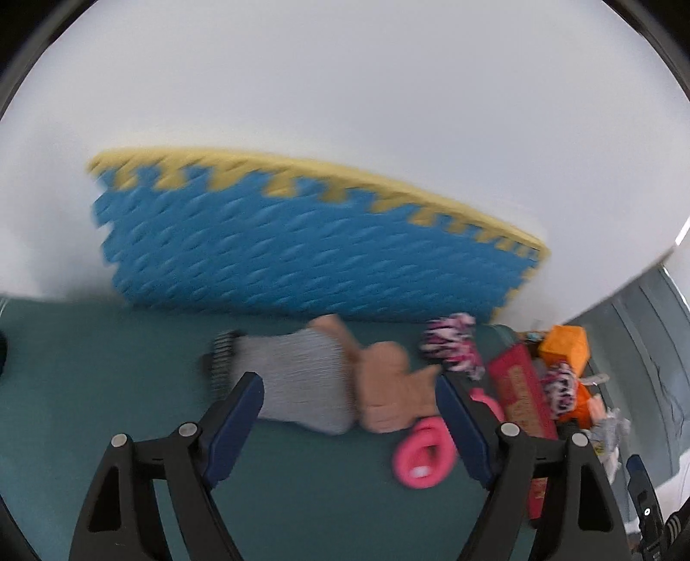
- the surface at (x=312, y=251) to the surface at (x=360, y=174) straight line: 0.085 m
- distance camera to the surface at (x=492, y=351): 0.280 m
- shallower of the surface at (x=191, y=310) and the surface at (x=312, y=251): The surface at (x=191, y=310)
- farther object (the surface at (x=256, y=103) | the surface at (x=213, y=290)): The surface at (x=213, y=290)
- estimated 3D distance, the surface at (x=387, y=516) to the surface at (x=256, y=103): 0.304 m
